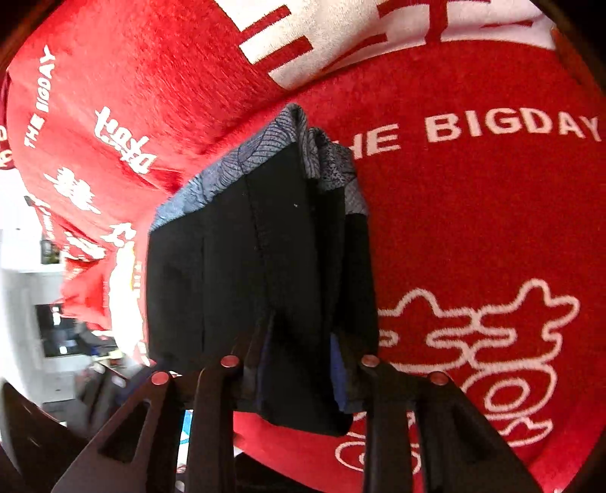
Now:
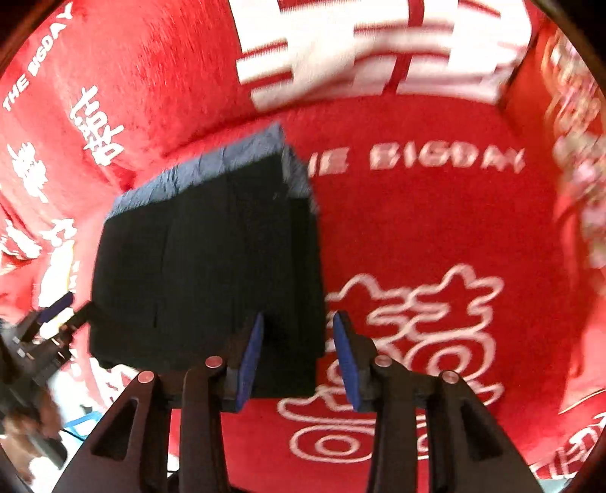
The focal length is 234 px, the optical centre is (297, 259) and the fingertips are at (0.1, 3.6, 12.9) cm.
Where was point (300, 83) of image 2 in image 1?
[322, 51]
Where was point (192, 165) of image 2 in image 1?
[216, 168]
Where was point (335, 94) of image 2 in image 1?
[370, 54]
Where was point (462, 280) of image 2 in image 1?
[536, 296]
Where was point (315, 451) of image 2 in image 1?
[358, 462]
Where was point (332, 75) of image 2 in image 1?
[357, 34]
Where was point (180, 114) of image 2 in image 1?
[200, 113]
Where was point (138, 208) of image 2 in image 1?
[175, 220]
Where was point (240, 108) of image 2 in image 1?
[263, 92]
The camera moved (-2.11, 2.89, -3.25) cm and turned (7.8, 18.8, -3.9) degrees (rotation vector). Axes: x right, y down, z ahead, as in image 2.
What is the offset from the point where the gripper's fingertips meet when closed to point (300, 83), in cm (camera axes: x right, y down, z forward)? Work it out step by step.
Same point in image 1: (322, 51)
Lens distortion: too large to triangulate
Estimated depth: about 19.7 cm
Right of the camera: about 0.4 cm
Down from the camera: about -18.7 cm
From the fingertips = (right, down, depth) - fingertips = (0.4, -18.7, 19.7) - (0.1, 3.6, 12.9) = (0.3, -22.3, 6.8) cm
Between the fingers? no
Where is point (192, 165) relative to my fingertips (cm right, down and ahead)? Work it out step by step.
Same point in image 1: (216, 168)
Lens distortion: too large to triangulate
Estimated depth: about 17.8 cm
Right of the camera: about -9.1 cm
Down from the camera: about -8.2 cm
From the fingertips = (right, down, depth) - fingertips = (-9.1, -8.2, 17.8) - (0.1, 3.6, 12.9) = (-9.2, -11.8, 4.9) cm
Between the fingers? no
